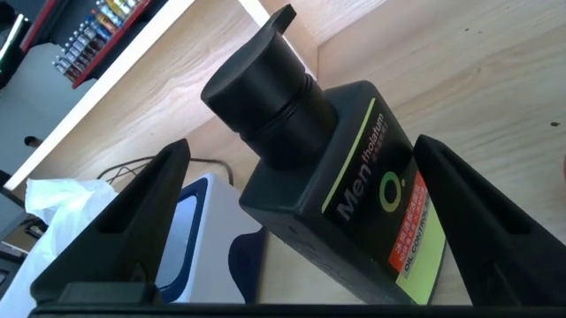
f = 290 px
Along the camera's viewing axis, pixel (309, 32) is 16 inches out.
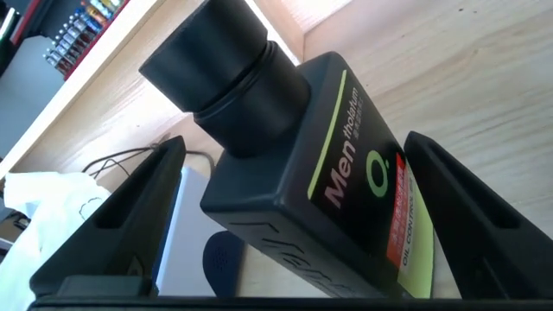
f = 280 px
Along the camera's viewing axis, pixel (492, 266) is 3 inches out.
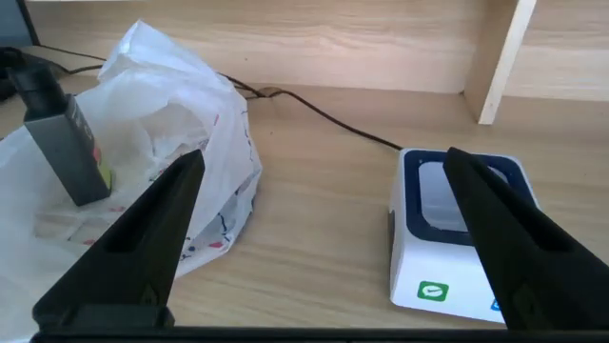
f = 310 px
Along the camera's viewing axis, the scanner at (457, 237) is 8 inches out.
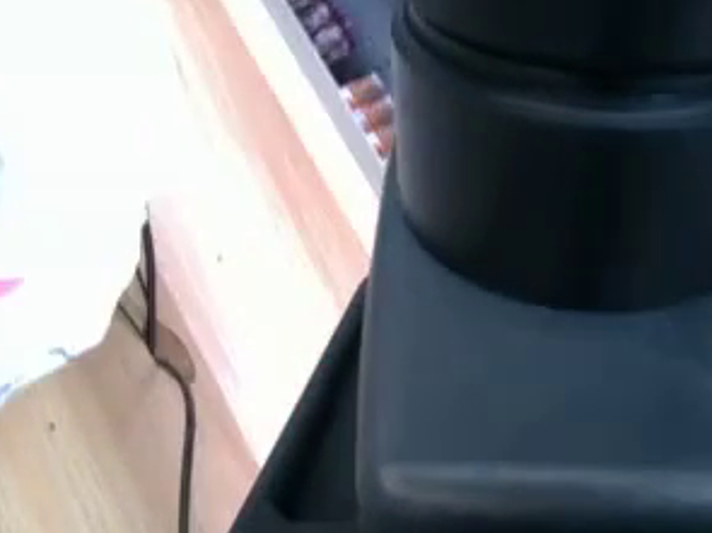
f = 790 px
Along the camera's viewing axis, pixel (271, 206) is 21 inches out.
